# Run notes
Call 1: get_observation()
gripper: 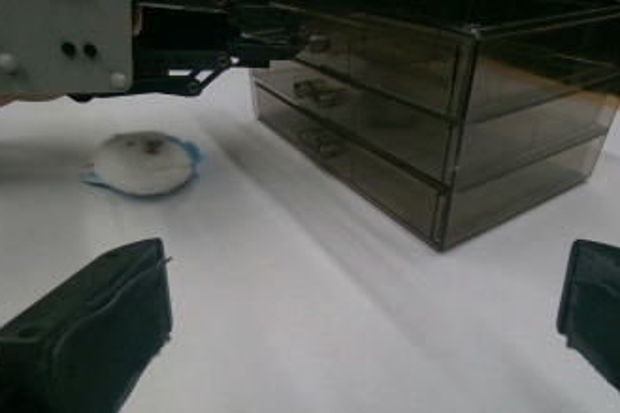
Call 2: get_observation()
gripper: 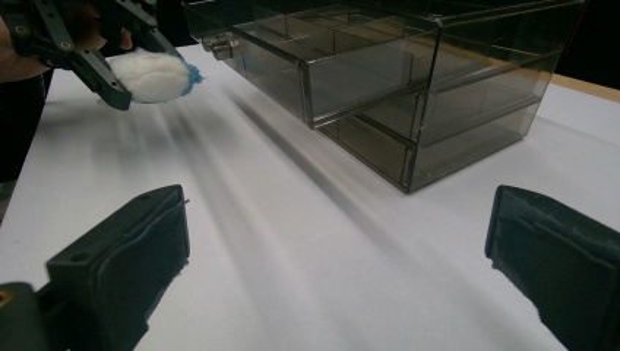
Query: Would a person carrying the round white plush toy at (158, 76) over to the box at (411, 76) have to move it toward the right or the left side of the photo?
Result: right
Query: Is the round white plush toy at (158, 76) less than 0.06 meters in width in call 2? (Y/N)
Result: Y
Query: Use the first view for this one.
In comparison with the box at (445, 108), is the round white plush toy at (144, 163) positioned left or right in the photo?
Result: left
